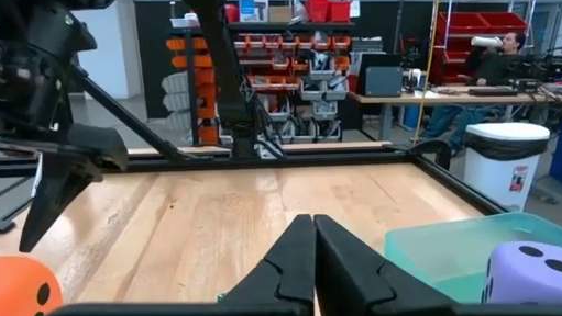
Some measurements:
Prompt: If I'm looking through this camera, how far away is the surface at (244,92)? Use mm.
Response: ~689 mm.

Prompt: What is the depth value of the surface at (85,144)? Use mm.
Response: ~257 mm.

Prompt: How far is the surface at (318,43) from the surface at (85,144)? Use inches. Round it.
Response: ~82 in.

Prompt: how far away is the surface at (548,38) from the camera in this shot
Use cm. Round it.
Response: ~477 cm.

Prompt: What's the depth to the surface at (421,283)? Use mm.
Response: ~64 mm.

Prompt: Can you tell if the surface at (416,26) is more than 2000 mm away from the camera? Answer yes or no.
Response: Yes.

